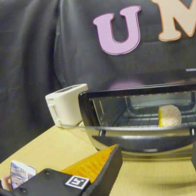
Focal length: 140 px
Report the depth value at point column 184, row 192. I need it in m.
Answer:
0.169 meters
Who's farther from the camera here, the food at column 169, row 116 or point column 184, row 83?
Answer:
The food at column 169, row 116
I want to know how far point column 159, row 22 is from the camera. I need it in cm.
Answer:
56.0 centimeters
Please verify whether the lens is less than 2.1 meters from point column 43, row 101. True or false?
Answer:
True
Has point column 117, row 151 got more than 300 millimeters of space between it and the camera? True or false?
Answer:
False
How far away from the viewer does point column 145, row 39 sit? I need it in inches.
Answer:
25.1 inches
